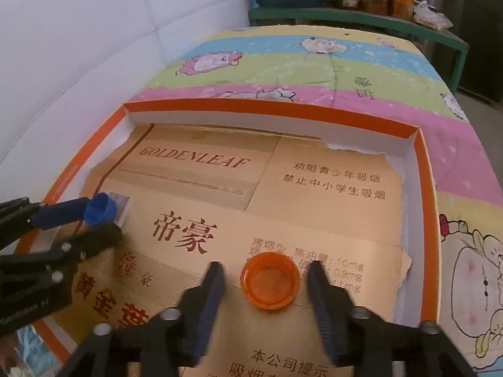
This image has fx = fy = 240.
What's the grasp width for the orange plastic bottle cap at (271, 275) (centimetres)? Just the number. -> 3.0
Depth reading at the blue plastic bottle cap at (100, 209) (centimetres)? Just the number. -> 15.7
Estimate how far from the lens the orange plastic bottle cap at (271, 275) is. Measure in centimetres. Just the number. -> 12.3
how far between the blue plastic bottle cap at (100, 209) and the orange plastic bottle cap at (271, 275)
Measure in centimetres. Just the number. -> 14.3
